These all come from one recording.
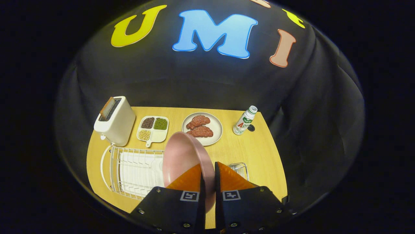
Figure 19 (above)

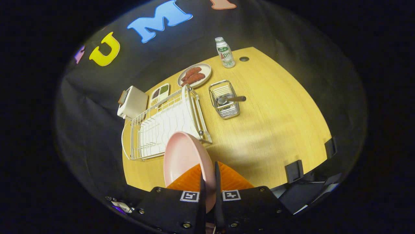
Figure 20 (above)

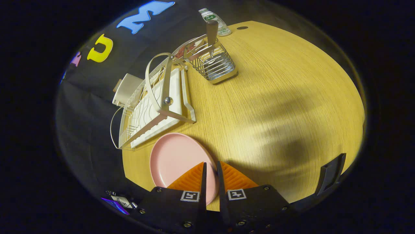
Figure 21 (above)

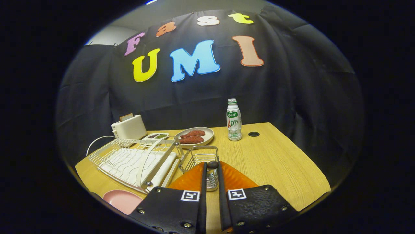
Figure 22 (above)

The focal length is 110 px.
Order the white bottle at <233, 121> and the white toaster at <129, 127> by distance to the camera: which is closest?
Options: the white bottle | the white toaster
the white bottle
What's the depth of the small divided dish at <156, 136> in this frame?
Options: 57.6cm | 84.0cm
57.6cm
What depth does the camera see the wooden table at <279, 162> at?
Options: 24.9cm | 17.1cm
24.9cm
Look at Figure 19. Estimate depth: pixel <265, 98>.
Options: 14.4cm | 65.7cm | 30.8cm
65.7cm
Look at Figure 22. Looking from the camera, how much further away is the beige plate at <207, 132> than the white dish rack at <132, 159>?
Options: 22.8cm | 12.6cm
22.8cm
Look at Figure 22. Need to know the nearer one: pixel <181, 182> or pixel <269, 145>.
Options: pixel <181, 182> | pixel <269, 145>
pixel <181, 182>
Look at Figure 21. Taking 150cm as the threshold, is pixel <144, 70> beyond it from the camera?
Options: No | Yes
No
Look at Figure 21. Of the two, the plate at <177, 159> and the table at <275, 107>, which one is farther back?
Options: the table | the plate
the plate
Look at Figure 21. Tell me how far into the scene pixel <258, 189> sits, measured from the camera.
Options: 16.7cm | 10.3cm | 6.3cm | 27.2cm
6.3cm
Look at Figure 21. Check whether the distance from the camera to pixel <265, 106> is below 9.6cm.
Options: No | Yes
No
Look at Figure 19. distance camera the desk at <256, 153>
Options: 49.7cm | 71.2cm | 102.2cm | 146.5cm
49.7cm
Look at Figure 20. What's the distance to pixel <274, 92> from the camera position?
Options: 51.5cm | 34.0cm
34.0cm
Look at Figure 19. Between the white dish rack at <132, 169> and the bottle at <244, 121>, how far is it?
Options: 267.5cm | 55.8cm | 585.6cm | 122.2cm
55.8cm
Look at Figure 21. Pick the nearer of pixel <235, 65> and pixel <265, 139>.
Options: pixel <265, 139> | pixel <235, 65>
pixel <265, 139>
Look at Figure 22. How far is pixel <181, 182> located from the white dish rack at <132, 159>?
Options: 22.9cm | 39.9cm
39.9cm
